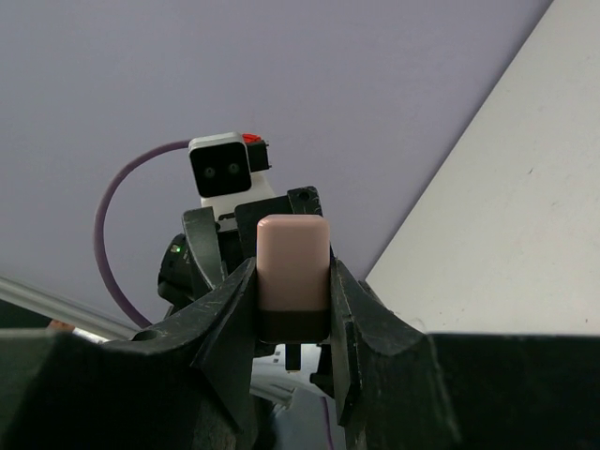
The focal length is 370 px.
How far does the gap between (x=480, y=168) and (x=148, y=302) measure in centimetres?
66.6

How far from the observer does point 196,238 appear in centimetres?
23.6

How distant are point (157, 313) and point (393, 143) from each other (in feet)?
1.888

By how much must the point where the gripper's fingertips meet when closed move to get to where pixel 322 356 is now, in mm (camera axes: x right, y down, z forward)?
(24, 153, 324)

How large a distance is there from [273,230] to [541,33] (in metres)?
0.790

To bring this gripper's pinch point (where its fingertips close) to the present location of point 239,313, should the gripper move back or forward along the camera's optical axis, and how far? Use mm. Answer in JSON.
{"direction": "back", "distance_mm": 41}

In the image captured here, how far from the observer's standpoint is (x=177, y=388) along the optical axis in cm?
6.3

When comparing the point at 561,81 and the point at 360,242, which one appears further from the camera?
the point at 360,242

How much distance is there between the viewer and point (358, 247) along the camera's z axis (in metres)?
0.775

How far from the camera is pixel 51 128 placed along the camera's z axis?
0.613 m

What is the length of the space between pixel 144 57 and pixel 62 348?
2.248 ft

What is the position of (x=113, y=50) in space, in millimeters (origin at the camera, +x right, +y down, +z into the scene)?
(-319, -285, 598)

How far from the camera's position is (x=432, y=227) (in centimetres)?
67.7

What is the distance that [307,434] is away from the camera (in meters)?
0.690

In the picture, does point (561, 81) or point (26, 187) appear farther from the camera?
point (26, 187)

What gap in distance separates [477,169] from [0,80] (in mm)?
802

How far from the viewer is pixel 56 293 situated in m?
0.685

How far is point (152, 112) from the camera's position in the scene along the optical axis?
63.5cm

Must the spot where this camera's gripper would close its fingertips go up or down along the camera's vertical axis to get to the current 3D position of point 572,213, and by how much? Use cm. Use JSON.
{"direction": "up", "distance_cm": 3.1}

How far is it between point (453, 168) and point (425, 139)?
82mm

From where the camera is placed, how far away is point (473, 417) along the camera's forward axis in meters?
0.031

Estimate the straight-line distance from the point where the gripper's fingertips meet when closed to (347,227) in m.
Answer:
0.614

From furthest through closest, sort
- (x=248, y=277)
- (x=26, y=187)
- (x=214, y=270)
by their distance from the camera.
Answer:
(x=26, y=187) → (x=214, y=270) → (x=248, y=277)

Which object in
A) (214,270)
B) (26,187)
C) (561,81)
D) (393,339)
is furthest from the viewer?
(26,187)

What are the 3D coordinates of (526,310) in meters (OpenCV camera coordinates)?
(0.261, 0.104, 0.435)

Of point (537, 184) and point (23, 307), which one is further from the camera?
point (23, 307)

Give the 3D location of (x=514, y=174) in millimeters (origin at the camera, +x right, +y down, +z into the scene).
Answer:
(318, -74, 562)
